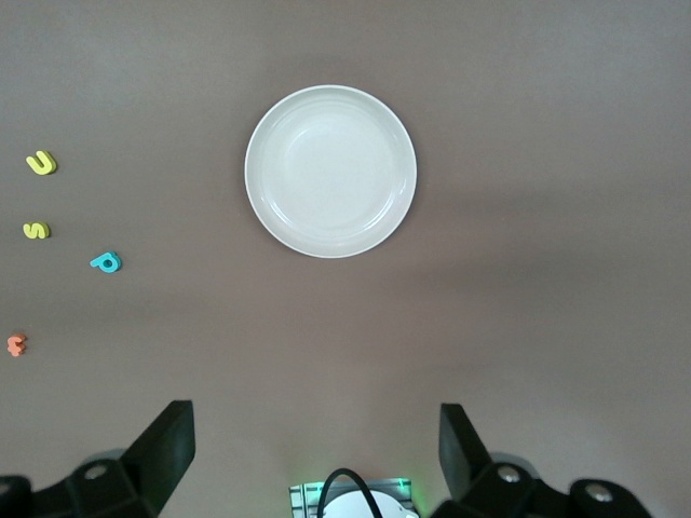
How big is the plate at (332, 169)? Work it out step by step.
Real size ~ 19.9 cm
Opposite edges: (330, 85), (330, 257)
Apparent size = 257 - 85 = 172 px
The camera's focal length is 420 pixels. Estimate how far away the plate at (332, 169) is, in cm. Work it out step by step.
Distance from the camera = focal length * real size / apparent size = 420 * 19.9 / 172 = 48.6 cm
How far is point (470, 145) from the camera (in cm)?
50.2
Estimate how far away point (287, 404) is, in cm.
61.5
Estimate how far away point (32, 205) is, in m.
0.504
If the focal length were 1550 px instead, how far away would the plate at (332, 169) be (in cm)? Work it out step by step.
Distance from the camera = focal length * real size / apparent size = 1550 * 19.9 / 172 = 179.3 cm
